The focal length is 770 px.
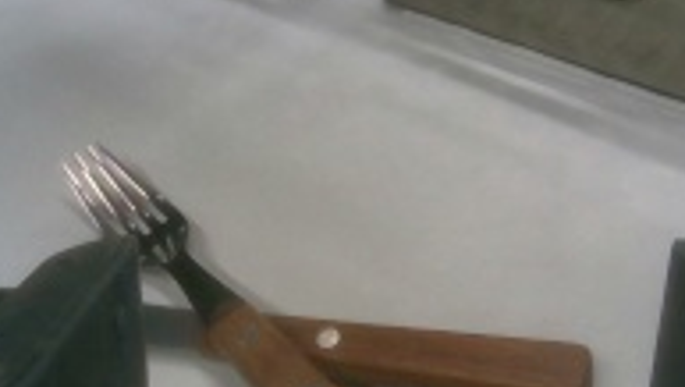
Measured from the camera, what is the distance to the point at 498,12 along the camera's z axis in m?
0.27

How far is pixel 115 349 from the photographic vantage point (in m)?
0.09

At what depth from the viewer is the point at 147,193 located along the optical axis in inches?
10.21

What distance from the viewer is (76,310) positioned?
0.08 m

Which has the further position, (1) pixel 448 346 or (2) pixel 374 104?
(2) pixel 374 104

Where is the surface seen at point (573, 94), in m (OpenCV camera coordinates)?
(0.074, -0.032, 0.251)

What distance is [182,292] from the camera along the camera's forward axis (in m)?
0.23

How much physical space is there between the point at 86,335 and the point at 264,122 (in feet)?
0.67

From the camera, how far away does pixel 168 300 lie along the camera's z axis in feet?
0.74

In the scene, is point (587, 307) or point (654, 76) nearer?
point (587, 307)

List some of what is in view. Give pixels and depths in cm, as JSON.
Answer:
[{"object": "knife", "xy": [445, 356], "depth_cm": 17.9}]

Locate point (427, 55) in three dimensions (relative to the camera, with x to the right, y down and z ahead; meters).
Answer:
(0.031, -0.050, 0.284)

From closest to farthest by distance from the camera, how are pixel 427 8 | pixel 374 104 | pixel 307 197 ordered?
1. pixel 307 197
2. pixel 374 104
3. pixel 427 8

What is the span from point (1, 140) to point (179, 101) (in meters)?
0.07

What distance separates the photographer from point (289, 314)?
0.21 metres

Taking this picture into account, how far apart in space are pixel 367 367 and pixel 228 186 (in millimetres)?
95

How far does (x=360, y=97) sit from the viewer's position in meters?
0.28

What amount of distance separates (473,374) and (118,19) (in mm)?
253
